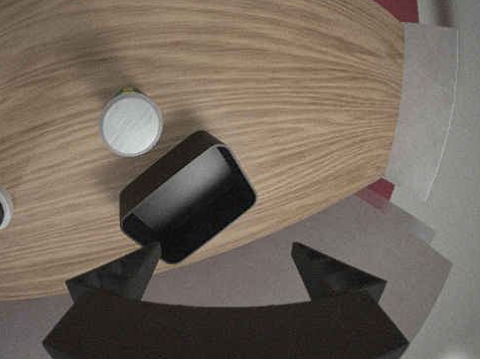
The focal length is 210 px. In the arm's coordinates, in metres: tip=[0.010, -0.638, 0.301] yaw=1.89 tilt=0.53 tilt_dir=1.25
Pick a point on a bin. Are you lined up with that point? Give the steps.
Bin: at (186, 197)
Where the gripper would land: (165, 150)
Offset right in the picture: about 0.024 m
Offset up in the picture: about -0.089 m
Picture right, in the arm's axes = (cos(yaw), sin(yaw)) = (cos(1.89), sin(1.89)) = (-0.314, 0.949)
Picture up, in the arm's axes = (-sin(yaw), cos(yaw)) = (-0.949, -0.314)
Move = offset right * picture right + offset up * picture up = 0.024 * (-0.314, 0.949) + (-0.089) * (-0.949, -0.314) = (0.077, 0.051) m
Goal = tip + move = (0.010, -0.638) + (0.077, 0.051) = (0.087, -0.587) m
Distance to move = sqrt(0.077^2 + 0.051^2) = 0.092 m
Lined up (within 0.02 m)? 0.092 >= 0.02, so no
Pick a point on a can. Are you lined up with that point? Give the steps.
Can: at (130, 123)
Where the gripper would land: (165, 150)
Offset right in the picture: about -0.045 m
Offset up in the picture: about 0.075 m
Picture right, in the arm's axes = (cos(yaw), sin(yaw)) = (cos(1.89), sin(1.89)) = (-0.314, 0.949)
Picture up, in the arm's axes = (-sin(yaw), cos(yaw)) = (-0.949, -0.314)
Move = offset right * picture right + offset up * picture up = -0.045 * (-0.314, 0.949) + 0.075 * (-0.949, -0.314) = (-0.057, -0.066) m
Goal = tip + move = (0.010, -0.638) + (-0.057, -0.066) = (-0.047, -0.704) m
Distance to move = sqrt((-0.057)^2 + (-0.066)^2) = 0.087 m
Lined up (within 0.02 m)? 0.087 >= 0.02, so no
